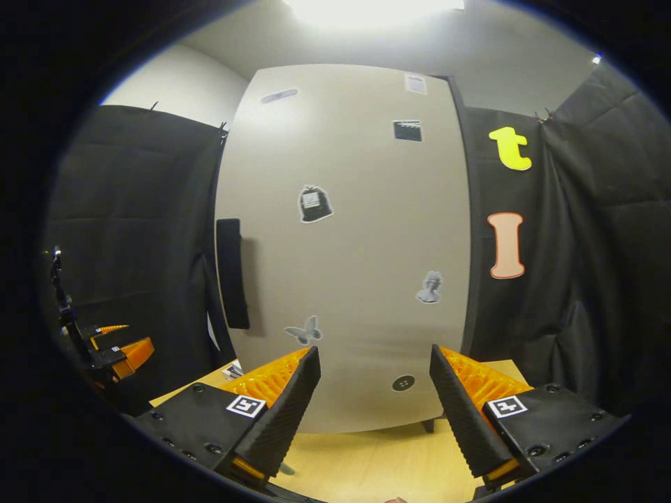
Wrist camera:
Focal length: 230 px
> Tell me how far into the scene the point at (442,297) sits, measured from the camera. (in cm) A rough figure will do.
approximately 27 cm
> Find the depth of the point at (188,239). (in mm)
approximately 913 mm
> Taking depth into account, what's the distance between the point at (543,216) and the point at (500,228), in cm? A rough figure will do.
approximately 24 cm
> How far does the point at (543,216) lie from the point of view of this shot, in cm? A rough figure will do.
approximately 62 cm
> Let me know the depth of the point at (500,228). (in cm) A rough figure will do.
approximately 70 cm
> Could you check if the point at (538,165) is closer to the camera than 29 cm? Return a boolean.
false
